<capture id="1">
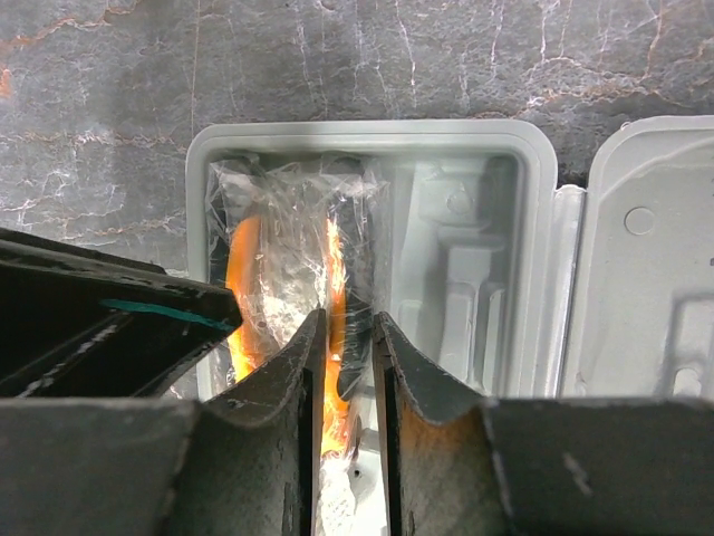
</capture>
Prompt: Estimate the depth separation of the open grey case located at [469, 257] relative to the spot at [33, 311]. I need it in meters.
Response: 0.063 metres

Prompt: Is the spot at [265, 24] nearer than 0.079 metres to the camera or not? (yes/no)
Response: no

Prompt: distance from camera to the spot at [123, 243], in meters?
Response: 0.197 metres

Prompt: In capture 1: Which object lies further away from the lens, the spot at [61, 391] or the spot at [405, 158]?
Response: the spot at [405, 158]

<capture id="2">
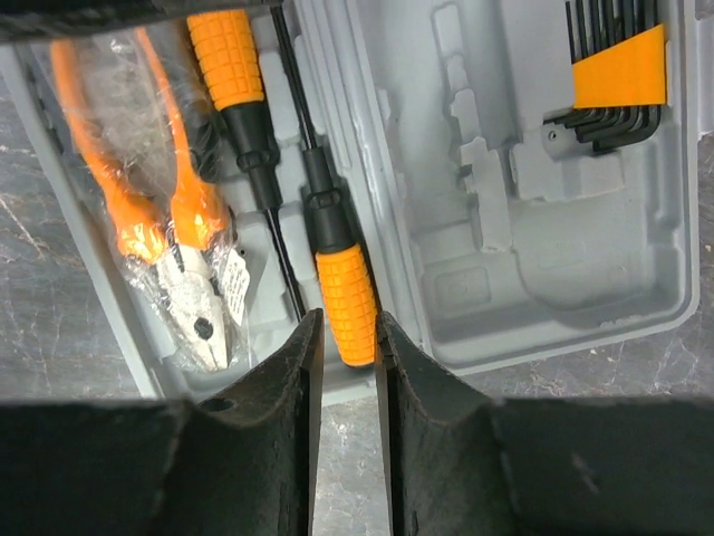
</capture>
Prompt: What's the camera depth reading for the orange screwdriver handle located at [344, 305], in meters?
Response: 0.186 metres

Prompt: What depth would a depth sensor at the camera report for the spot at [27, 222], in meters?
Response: 0.198 metres

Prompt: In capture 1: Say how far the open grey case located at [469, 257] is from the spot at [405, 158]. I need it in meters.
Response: 0.041 metres

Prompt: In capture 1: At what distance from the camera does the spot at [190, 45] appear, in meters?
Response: 0.169 metres

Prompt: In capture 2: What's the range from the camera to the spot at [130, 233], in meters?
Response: 0.177 metres

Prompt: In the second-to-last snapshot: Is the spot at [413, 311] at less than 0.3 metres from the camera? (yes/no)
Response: yes

